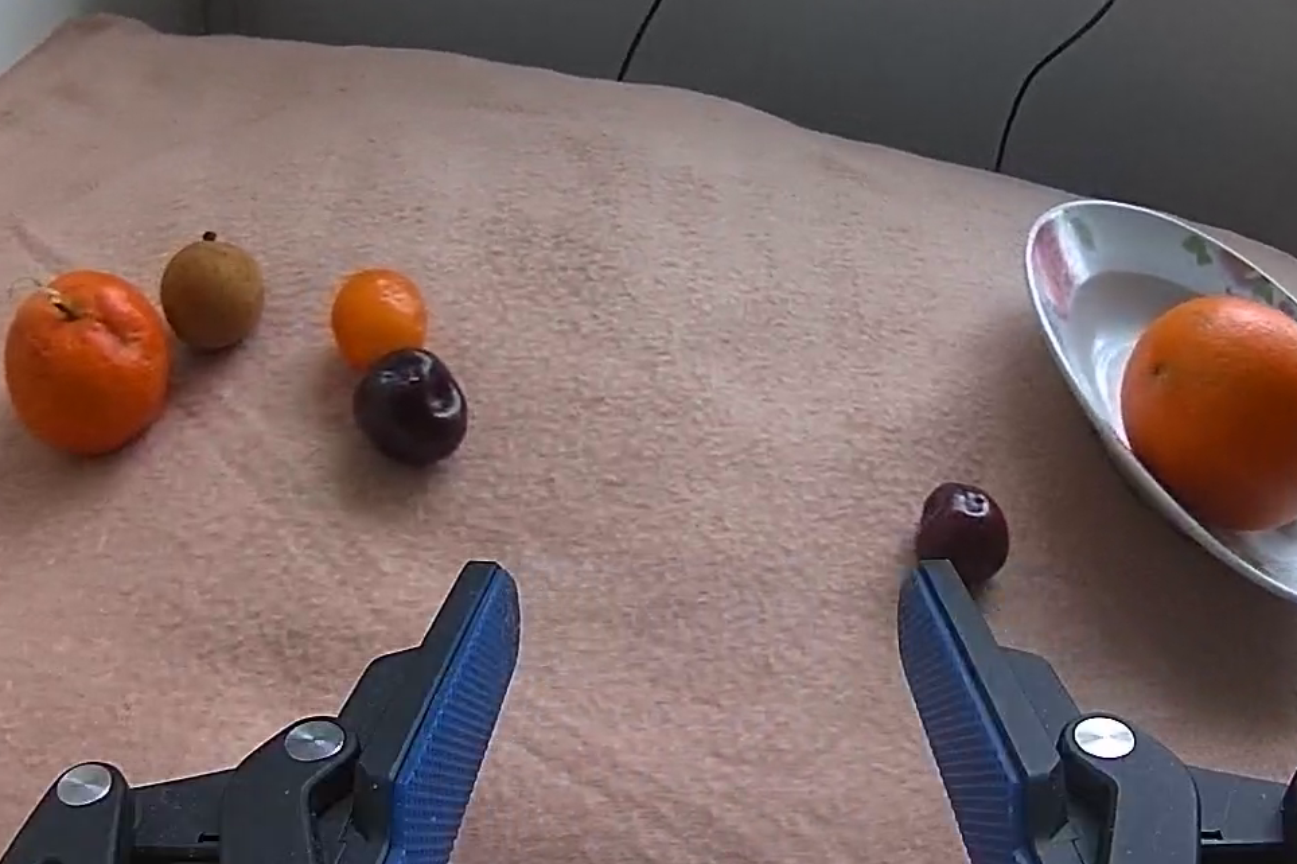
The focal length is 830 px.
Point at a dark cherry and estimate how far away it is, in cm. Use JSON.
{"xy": [415, 413], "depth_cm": 16.5}
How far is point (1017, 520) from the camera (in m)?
0.207
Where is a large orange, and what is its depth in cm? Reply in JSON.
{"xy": [1230, 396], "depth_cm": 18.1}
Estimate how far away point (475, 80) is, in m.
0.292
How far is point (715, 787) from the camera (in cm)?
13.8
